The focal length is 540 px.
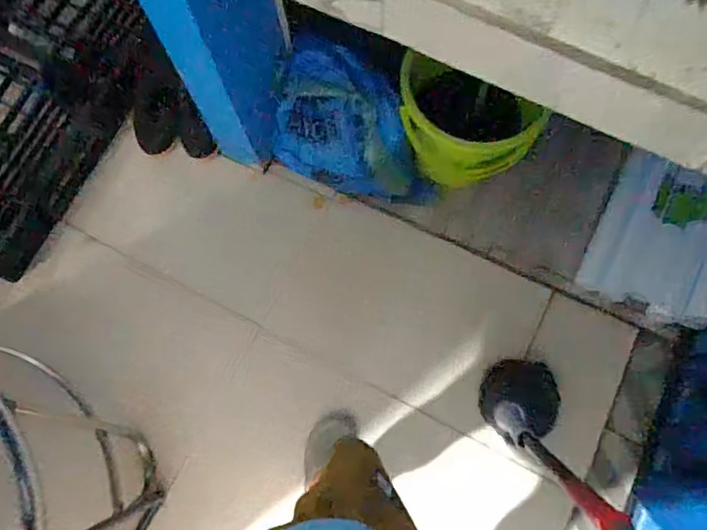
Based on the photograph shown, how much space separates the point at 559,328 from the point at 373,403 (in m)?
0.503

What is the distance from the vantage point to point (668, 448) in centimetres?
111.0

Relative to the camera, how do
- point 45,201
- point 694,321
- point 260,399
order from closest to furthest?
point 694,321, point 45,201, point 260,399

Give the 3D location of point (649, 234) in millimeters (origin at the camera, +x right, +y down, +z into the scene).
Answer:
(680, -70, 1245)

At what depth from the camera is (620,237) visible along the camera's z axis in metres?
1.264

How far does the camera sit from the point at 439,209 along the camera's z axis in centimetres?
134.1

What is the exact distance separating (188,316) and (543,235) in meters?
0.951

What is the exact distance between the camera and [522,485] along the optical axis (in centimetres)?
121.8

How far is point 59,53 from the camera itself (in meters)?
1.290

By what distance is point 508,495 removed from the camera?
48.11 inches

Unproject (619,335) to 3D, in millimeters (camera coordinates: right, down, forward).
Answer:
(628, 167, 1276)

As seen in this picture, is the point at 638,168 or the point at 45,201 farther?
the point at 45,201

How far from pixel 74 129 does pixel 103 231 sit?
0.263 metres

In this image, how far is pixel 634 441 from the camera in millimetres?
1216

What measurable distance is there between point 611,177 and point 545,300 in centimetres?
32.6

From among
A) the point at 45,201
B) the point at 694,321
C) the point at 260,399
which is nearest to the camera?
the point at 694,321

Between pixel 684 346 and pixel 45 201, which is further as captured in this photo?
pixel 45 201

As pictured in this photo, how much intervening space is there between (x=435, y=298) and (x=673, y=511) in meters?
0.661

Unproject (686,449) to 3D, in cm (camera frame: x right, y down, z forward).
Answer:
(65.3, 36.2, 106.1)

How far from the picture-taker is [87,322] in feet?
4.657

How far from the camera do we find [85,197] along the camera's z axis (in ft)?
4.557

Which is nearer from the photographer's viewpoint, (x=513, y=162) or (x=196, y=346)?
(x=513, y=162)

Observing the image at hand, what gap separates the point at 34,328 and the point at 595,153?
1.434 m
